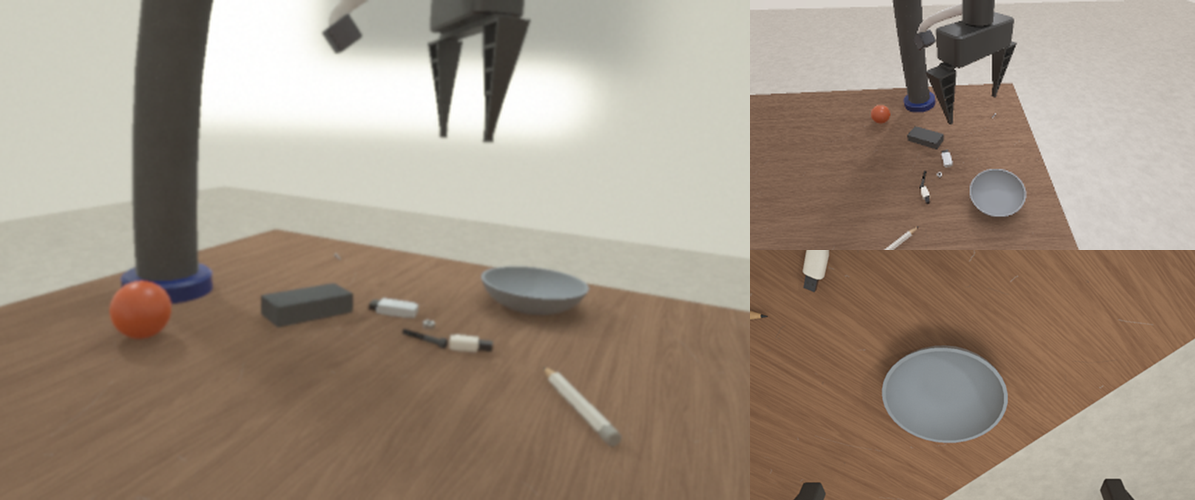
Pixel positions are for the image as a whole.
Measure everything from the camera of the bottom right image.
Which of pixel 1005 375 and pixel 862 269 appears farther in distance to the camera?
pixel 1005 375

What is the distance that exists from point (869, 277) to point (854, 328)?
0.157 ft

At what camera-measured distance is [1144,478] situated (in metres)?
1.776

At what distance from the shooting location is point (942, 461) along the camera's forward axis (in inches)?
14.98

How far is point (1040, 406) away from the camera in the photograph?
1.078 ft

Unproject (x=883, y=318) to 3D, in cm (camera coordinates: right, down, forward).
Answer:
(-7.1, -4.6, 27.3)

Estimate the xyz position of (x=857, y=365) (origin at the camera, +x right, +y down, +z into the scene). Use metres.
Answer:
(-0.103, -0.008, 0.302)

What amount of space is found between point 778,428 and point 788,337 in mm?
120

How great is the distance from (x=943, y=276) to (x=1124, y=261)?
13.1 centimetres

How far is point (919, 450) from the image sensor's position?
37.0 cm

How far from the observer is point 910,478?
0.401 metres

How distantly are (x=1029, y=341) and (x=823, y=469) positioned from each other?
0.919 feet

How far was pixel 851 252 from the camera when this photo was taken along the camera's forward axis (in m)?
0.242

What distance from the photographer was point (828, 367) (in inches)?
11.95

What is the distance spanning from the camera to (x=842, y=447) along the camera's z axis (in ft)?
1.210

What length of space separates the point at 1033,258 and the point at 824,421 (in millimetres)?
256

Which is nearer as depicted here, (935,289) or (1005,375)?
(935,289)

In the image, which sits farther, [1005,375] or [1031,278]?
[1005,375]

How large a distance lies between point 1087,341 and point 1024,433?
0.121 m

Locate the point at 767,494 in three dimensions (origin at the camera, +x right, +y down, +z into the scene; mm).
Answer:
(-255, 150, 424)

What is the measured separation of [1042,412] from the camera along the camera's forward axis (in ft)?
1.096
